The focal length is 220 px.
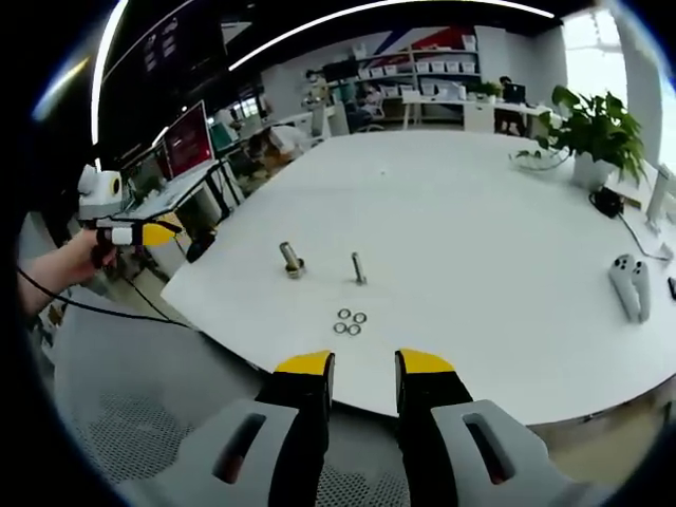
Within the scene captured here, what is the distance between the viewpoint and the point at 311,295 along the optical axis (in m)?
0.351

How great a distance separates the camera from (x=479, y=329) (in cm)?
24.6

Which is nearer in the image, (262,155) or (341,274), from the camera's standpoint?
(341,274)

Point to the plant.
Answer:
(597,125)

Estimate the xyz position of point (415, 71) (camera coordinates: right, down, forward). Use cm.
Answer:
(132.8, -396.1, 352.2)

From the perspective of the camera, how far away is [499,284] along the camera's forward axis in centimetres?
28.5

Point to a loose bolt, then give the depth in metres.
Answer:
(359, 269), 0.326 metres

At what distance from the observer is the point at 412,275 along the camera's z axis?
0.338 meters

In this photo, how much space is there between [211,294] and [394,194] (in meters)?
0.483

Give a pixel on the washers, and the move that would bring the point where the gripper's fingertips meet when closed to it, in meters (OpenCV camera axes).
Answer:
(358,318), offset (-0.005, 0.035, 0.174)

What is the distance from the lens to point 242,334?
0.315m

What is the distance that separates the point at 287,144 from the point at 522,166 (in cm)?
215.0

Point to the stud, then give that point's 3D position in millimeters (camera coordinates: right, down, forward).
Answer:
(290,259), at (-106, 10, 365)

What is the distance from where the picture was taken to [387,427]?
0.186m

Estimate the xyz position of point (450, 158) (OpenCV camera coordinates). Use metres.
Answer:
(0.324, -0.319, 0.658)

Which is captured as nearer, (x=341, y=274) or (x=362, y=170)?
(x=341, y=274)

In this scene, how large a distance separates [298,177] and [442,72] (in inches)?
190.67

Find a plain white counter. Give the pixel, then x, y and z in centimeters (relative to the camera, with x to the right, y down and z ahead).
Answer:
(475, 211), at (25.9, -8.9, 42.3)

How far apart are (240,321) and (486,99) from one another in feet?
11.527

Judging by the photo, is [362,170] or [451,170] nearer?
[451,170]

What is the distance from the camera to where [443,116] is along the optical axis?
382.5cm

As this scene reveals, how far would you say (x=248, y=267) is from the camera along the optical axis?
0.439 meters
